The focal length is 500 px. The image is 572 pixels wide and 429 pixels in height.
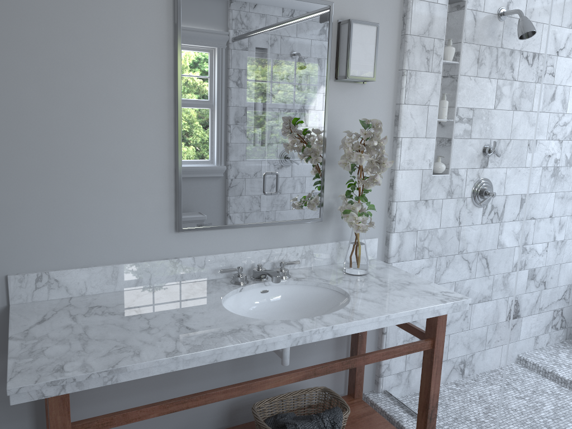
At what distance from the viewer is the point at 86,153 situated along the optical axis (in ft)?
5.99

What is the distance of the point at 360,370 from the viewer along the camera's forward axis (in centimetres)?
253

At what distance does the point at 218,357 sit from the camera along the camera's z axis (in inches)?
60.0

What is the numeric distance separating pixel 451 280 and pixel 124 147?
362cm

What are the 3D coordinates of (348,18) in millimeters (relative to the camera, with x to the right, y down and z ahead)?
(281, -887, 2238)

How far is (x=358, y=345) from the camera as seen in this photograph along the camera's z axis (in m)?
2.50

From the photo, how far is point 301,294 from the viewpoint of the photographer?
217 cm

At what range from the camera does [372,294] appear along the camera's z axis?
2.02 metres

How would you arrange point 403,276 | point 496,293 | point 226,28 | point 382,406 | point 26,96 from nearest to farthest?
point 26,96 < point 226,28 < point 403,276 < point 382,406 < point 496,293

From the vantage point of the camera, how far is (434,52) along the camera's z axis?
5621 mm

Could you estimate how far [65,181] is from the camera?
5.94 ft

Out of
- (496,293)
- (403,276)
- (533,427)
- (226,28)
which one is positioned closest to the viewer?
(226,28)

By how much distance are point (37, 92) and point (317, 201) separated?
1.23 m

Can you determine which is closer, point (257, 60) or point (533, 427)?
point (257, 60)

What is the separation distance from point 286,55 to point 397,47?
0.62 m

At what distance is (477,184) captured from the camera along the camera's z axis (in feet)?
16.0

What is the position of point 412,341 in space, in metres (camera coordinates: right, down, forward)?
(1.21, 1.22, 4.75)

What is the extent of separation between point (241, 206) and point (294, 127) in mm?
423

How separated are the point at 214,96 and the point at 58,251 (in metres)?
0.84

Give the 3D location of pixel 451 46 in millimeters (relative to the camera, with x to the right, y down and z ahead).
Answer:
(1858, -1883, 5558)

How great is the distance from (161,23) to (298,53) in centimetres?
58

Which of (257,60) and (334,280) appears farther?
(334,280)

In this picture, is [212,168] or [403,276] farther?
[403,276]
